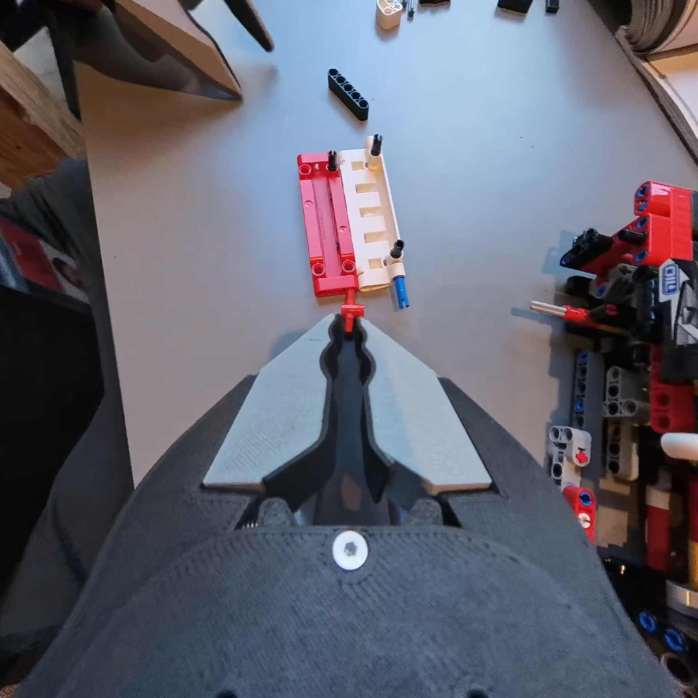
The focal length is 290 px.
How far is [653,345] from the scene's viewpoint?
0.110 meters

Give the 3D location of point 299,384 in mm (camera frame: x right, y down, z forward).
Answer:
(-16, 11, 92)

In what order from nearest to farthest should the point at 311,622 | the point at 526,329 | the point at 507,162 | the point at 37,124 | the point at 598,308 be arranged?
1. the point at 311,622
2. the point at 598,308
3. the point at 526,329
4. the point at 507,162
5. the point at 37,124

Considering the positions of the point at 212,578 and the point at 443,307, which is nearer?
the point at 212,578

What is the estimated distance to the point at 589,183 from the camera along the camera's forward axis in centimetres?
17.8

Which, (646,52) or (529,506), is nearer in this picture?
(529,506)

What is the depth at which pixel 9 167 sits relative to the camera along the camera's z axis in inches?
27.75

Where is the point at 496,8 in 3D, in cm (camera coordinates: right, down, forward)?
(10.8, -24.9, 21.4)

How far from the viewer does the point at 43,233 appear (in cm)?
24.6

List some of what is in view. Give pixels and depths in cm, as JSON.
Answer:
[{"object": "blue pin", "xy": [401, 291], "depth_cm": 14.7}, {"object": "upright black pins", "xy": [376, 143], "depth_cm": 15.7}]

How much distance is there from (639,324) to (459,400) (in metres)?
0.082

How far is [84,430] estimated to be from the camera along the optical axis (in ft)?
0.621

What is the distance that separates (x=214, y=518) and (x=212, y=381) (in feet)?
0.326

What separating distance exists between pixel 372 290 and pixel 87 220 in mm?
284

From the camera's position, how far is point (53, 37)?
92.7 cm

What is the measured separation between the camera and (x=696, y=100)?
0.611ft

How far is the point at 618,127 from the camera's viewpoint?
18.8 cm

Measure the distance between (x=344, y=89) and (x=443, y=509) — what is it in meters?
0.232
